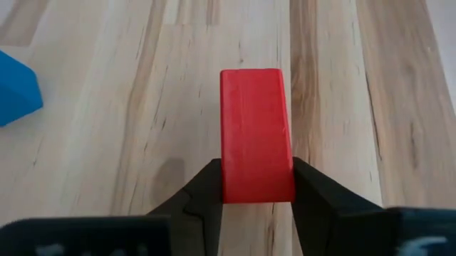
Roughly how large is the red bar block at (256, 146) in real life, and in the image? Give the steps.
Physical span ≈ 5.9 cm
Endpoints: (254, 69), (259, 202)
Span in the image = sqrt((259 - 254)^2 + (202 - 69)^2) = 133 px
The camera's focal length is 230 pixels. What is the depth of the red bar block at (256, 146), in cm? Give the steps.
Distance from the camera = focal length * physical span / span in the image = 230 * 5.9 / 133 = 10.2 cm
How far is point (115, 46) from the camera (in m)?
0.159
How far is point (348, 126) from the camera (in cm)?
12.8
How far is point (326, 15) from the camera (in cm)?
15.4
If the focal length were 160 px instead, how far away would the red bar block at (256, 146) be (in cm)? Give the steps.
Distance from the camera = focal length * physical span / span in the image = 160 * 5.9 / 133 = 7.1 cm
